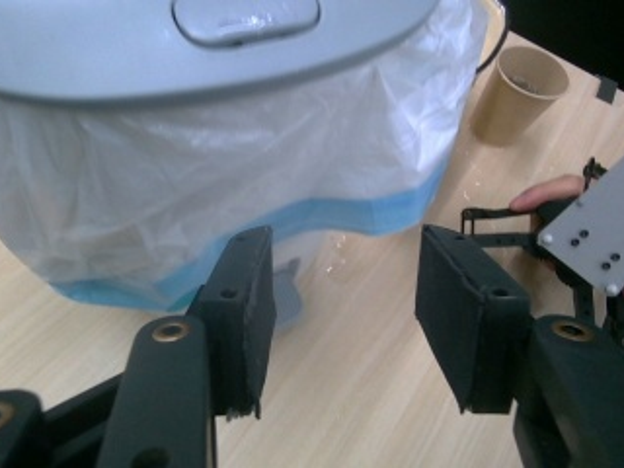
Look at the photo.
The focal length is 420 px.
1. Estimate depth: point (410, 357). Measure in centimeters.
around 33.2 cm
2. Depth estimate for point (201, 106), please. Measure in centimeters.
around 11.5 cm
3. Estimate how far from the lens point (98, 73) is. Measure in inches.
around 4.0 in
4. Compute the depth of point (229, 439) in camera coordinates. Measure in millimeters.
around 287 mm
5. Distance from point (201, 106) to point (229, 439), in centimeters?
around 24.7 cm
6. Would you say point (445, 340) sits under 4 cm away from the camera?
no
